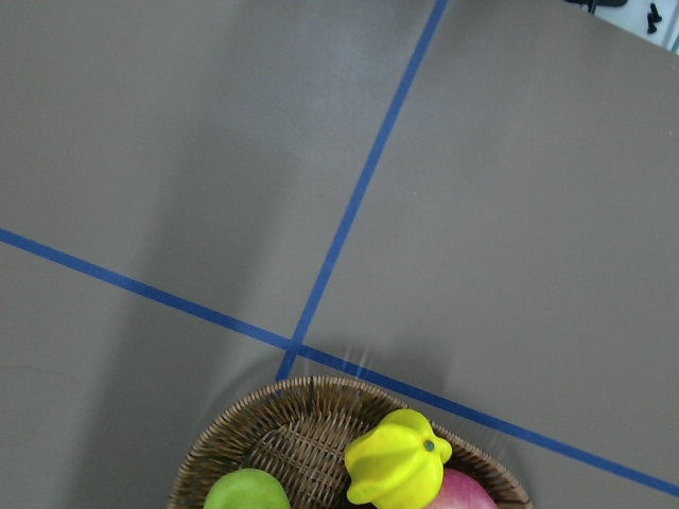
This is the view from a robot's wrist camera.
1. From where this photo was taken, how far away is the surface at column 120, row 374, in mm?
Roughly 419 mm.
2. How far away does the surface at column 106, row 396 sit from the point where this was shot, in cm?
Roughly 41.6 cm.
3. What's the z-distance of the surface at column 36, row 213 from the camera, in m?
Roughly 0.419 m.
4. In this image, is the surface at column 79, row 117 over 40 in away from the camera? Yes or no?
No.
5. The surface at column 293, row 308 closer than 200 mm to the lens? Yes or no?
No.
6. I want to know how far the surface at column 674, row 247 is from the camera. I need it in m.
Roughly 0.472 m.
